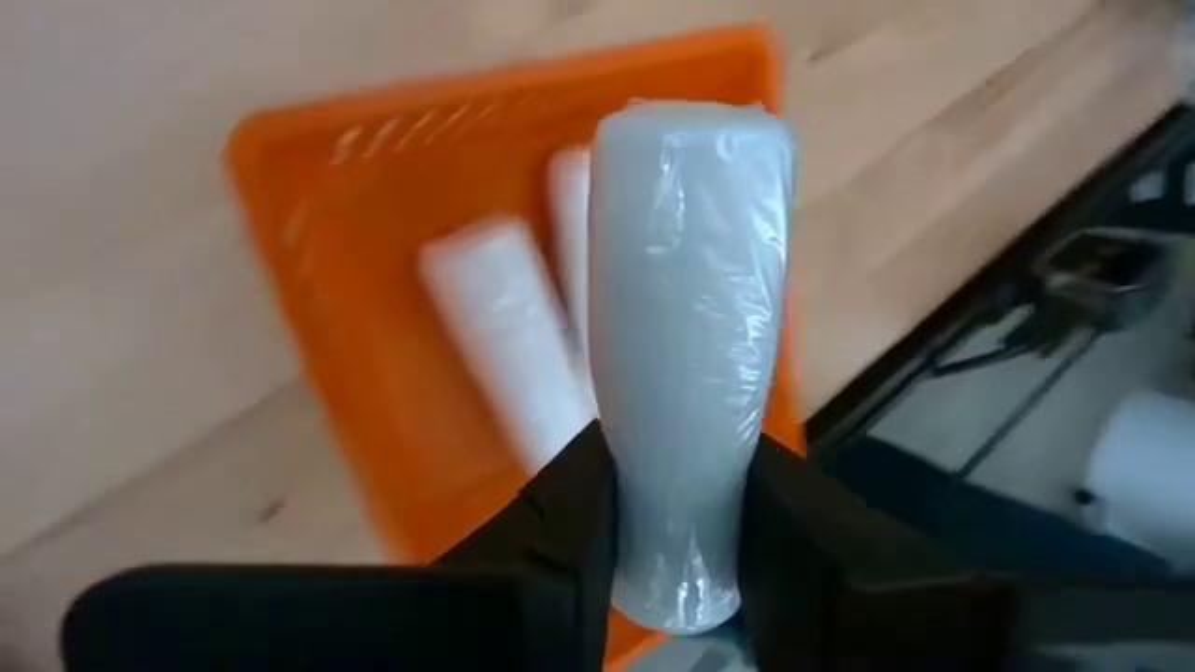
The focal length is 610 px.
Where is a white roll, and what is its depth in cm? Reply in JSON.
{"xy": [691, 198], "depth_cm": 7.4}
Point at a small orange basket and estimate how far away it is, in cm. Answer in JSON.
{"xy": [370, 170], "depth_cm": 16.0}
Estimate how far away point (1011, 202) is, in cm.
34.3
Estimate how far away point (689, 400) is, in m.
0.081
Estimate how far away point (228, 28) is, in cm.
13.7
